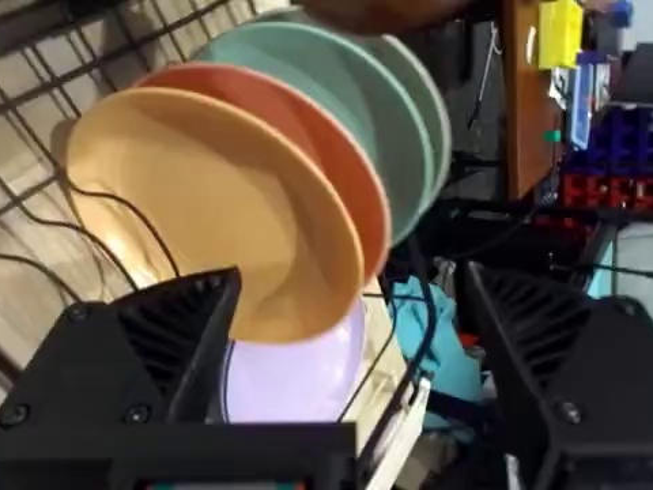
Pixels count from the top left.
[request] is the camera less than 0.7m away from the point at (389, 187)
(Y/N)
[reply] Y
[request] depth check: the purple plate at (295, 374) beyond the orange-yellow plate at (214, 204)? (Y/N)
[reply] Y
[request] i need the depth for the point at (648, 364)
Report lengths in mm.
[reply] 136mm
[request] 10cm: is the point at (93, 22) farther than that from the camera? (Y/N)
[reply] Y
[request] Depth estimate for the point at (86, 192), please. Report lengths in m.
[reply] 0.288m
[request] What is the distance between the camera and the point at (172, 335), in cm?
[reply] 15.8cm
